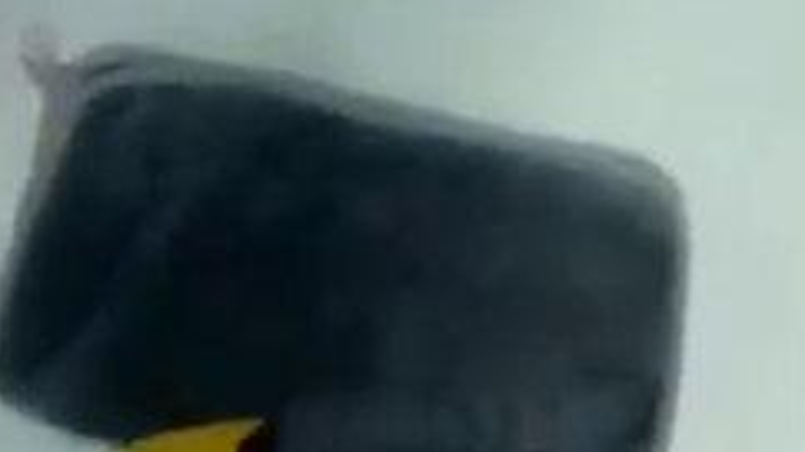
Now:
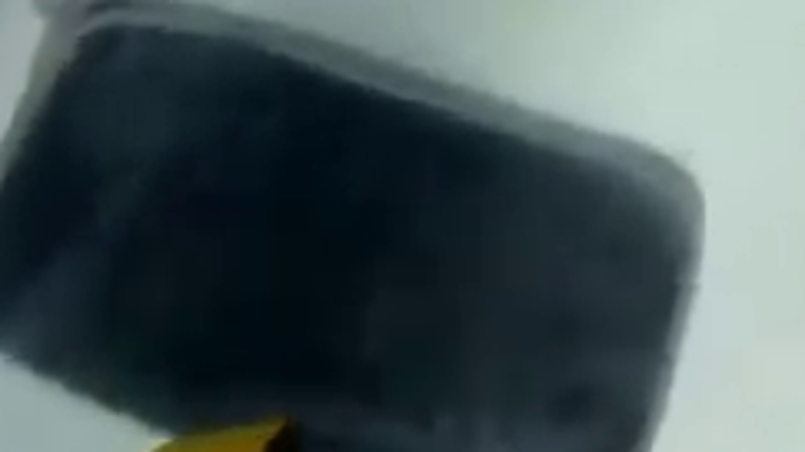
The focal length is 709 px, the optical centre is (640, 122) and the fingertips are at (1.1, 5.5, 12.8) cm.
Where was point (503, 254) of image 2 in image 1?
[514, 259]
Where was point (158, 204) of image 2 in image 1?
[185, 249]
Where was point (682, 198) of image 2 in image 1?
[666, 197]
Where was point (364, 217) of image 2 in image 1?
[382, 238]
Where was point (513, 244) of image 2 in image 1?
[522, 249]
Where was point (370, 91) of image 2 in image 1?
[367, 124]
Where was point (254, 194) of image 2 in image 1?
[277, 228]
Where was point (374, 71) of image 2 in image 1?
[366, 106]
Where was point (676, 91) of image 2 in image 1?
[640, 106]
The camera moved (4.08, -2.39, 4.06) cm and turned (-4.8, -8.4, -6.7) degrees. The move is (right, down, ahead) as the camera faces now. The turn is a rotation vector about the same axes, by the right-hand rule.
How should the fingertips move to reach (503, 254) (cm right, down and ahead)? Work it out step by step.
Same point in image 1: (514, 259)
Lens distortion: small
Without the rotation = (514, 259) rotated by (4.8, 8.4, 6.7) degrees = (609, 187)
Shift in x = 609 - 503 = 106 px
Pixels from centre = 609 - 640 = -31 px
Depth = (focal length * move right - pixels from centre * move ahead) / shift = (709 * 4.08 - (-31) * 4.06) / 106 = (2892.72 - (-125.86)) / 106 = 3018.58 / 106 = 28.5 cm
Right of the camera = (x - centre x) * depth / focal length = (503 - 640) * 28.5 / 709 = -5.5 cm
Down from the camera = (y - centre y) * depth / focal length = (254 - 122) * 28.5 / 709 = 5.3 cm
Offset = (right, down, depth) - fingertips = (-5.5, 5.3, 28.5) - (1.1, 5.5, 12.8) = (-6.6, -0.2, 15.7) cm
Between the fingers? no
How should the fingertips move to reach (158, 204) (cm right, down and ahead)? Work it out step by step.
Same point in image 1: (185, 249)
Lens distortion: too large to triangulate
Depth by eye ≈ 24.6 cm
Right of the camera ≈ -20.3 cm
Down from the camera ≈ 3.4 cm
Offset = (right, down, depth) - fingertips = (-20.3, 3.4, 24.6) - (1.1, 5.5, 12.8) = (-21.4, -2.1, 11.8) cm
Between the fingers? no
